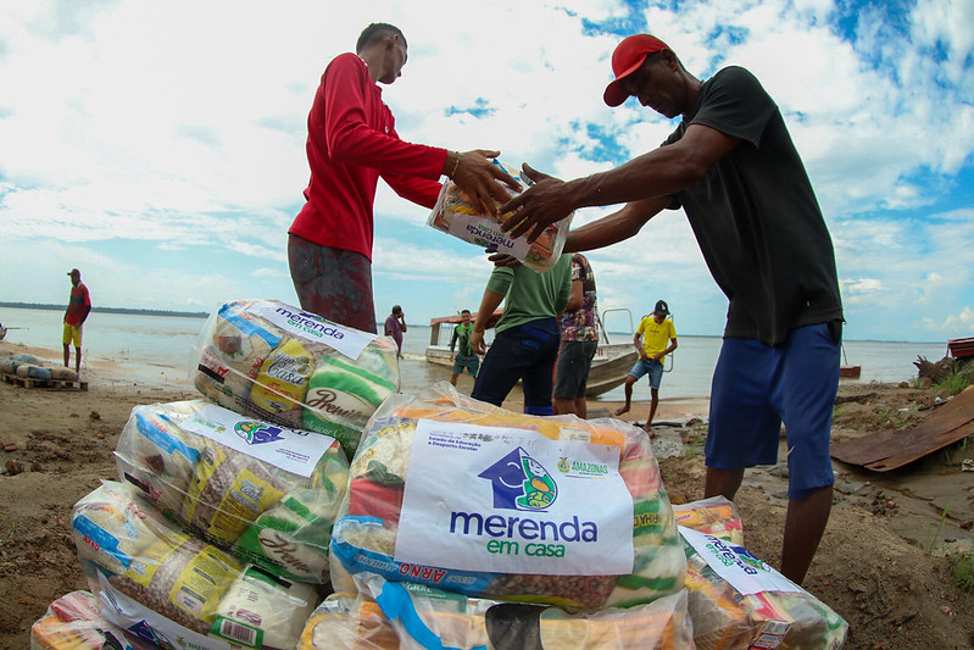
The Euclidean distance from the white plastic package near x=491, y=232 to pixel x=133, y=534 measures 1.28 metres.
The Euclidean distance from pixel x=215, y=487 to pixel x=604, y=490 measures 0.90 metres.
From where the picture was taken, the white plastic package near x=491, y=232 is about 2.14 metres away.
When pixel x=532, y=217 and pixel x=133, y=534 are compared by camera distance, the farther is pixel x=532, y=217.
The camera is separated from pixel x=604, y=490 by 1.50 metres.
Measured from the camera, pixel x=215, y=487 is 1.61 metres away.
